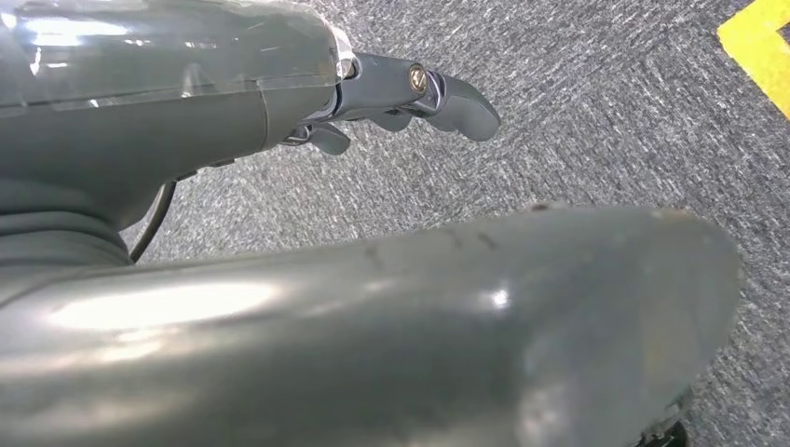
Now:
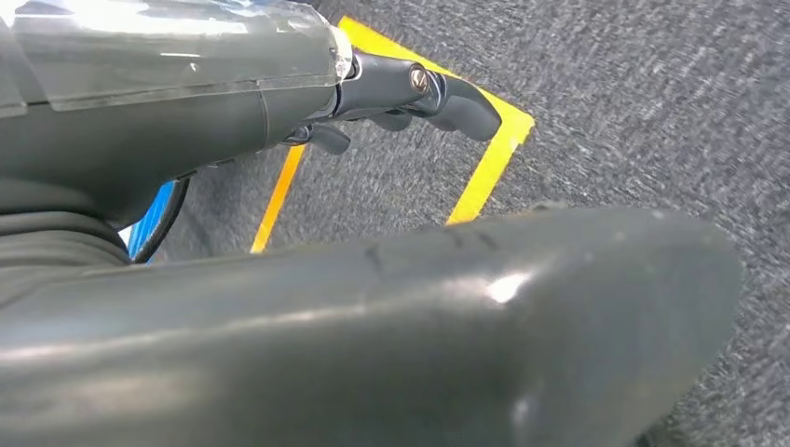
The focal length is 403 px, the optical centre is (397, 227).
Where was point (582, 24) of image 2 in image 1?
out of view
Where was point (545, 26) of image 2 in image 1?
out of view
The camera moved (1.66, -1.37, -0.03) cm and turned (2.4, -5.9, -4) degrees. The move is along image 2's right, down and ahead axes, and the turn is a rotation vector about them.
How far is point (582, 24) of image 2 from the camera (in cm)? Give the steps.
Match in image 1: out of view, so can't triangulate
Depth by eye ≈ 62.1 cm
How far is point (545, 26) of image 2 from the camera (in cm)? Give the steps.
Match in image 1: out of view, so can't triangulate
Depth by eye ≈ 65.3 cm
